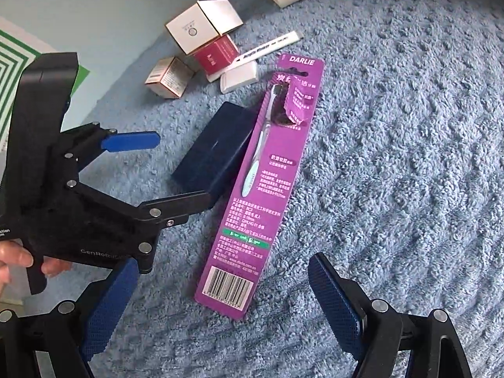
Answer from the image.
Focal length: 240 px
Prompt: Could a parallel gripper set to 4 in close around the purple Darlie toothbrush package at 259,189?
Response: Yep

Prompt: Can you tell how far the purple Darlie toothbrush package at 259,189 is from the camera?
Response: 6.9 in.

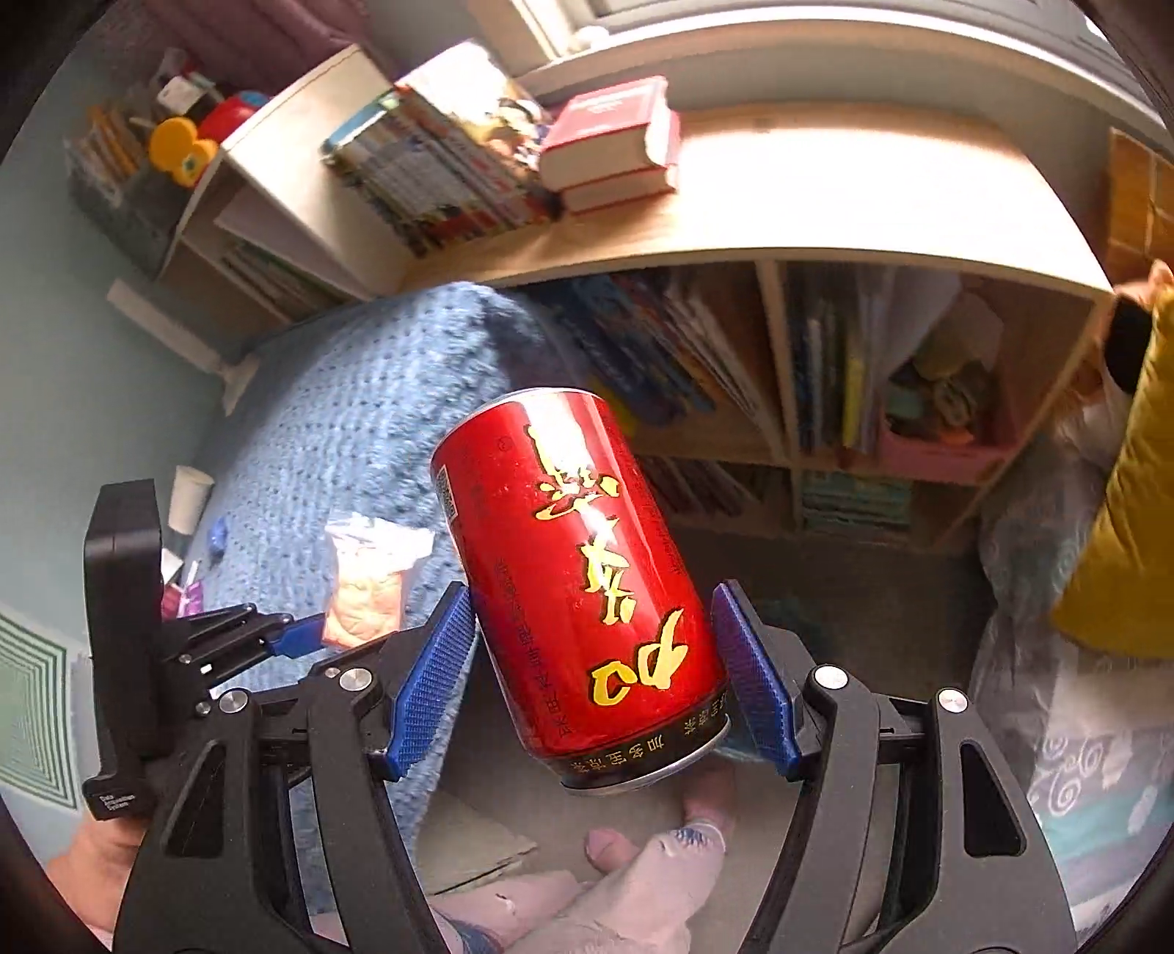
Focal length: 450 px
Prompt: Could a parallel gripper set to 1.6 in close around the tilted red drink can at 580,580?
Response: Nope

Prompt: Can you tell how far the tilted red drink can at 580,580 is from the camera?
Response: 4.0 in.

